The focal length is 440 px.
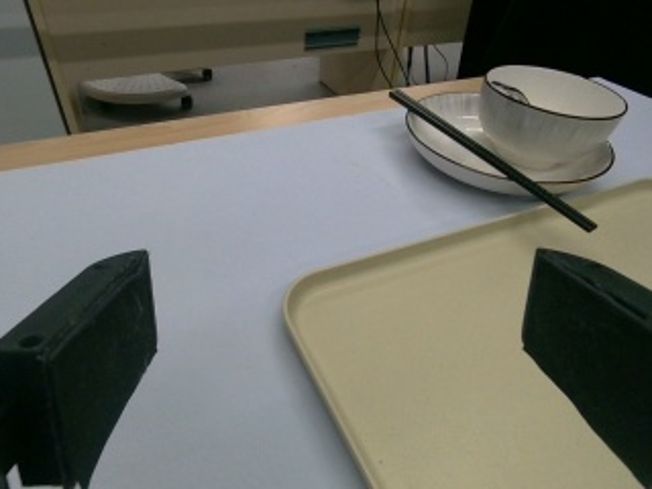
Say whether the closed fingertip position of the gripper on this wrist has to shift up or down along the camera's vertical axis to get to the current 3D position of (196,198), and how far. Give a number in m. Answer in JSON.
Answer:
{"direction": "up", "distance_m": 0.045}

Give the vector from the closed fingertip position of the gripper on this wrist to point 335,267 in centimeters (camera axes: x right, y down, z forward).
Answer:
(0.4, 0.7, 17.1)

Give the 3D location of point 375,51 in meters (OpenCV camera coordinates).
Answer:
(0.181, -0.710, 1.645)

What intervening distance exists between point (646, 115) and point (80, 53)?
131.6 centimetres

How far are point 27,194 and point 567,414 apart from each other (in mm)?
399

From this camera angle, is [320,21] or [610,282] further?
[320,21]

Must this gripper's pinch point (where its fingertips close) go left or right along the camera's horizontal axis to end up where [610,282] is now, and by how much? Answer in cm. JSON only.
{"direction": "right", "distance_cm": 4.8}

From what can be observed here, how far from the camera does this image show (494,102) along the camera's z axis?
1.231ft

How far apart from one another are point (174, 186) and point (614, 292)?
34.0 cm

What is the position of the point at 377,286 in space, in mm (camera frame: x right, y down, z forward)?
(33, 27, 289)

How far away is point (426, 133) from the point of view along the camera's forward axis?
0.442 metres

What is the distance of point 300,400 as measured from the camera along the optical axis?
226mm

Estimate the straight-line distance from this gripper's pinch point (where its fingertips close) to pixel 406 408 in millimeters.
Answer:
140

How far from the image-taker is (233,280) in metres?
0.286

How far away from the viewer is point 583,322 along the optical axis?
0.267ft

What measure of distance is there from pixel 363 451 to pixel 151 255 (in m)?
0.186

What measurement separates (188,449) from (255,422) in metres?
0.033

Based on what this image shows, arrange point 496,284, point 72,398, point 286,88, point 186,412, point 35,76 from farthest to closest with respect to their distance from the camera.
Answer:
1. point 286,88
2. point 35,76
3. point 496,284
4. point 186,412
5. point 72,398

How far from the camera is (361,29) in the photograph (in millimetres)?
1554

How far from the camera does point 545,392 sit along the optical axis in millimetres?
241

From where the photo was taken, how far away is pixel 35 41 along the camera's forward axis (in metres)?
1.096

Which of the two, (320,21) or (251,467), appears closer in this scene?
(251,467)

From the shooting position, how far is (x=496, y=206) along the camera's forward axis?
376 mm

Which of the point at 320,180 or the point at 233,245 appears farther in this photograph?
the point at 320,180

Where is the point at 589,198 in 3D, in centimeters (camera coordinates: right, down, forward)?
(21.5, -3.8, 37.6)

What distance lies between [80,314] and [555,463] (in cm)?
22.4

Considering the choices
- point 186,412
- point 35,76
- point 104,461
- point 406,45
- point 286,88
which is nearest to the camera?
point 104,461
